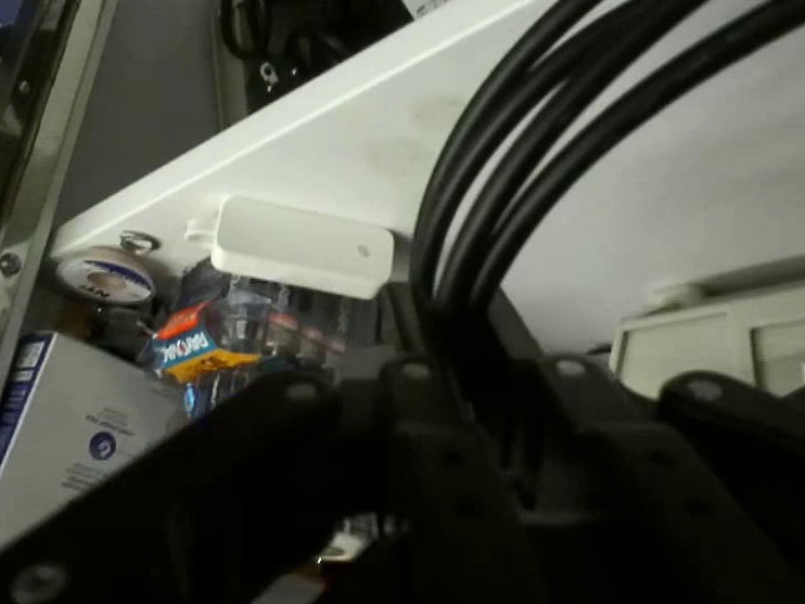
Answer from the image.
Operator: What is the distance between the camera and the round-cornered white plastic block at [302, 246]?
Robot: around 30.8 cm
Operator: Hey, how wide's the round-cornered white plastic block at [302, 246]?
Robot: around 3.1 cm
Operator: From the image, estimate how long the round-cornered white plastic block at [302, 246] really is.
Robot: around 8.2 cm
